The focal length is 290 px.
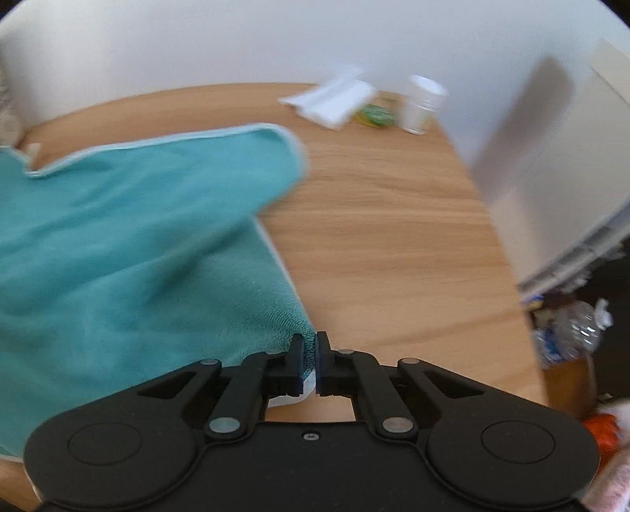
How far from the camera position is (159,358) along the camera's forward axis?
6.00 inches

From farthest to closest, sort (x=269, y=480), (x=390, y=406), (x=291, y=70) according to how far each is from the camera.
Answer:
(x=291, y=70)
(x=390, y=406)
(x=269, y=480)

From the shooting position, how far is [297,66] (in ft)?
0.977

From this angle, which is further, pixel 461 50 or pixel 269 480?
pixel 461 50

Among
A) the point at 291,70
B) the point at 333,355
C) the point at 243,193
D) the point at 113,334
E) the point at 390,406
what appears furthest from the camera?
the point at 291,70

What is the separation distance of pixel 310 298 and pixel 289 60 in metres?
0.289

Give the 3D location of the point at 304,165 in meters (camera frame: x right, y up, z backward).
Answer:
(-0.012, 0.104, -0.268)

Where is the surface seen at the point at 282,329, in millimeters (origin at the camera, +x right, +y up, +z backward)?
(-18, -30, -155)

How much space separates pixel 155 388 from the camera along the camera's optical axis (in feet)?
0.231

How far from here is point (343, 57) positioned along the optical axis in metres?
0.292

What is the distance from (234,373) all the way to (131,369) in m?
0.112

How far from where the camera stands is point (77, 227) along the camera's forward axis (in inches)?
7.08

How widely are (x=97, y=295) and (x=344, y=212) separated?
210 mm

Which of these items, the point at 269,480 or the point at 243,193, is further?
the point at 243,193

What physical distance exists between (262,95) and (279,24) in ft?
0.310

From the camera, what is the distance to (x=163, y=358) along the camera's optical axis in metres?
0.152

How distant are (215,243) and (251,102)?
21.3 centimetres

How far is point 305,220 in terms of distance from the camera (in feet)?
0.802

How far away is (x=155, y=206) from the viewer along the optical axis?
204mm

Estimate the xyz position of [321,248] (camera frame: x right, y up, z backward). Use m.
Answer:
(0.004, 0.020, -0.237)

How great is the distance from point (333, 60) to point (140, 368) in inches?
14.90

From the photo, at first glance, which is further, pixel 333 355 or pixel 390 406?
pixel 333 355

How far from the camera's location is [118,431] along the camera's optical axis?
46 millimetres
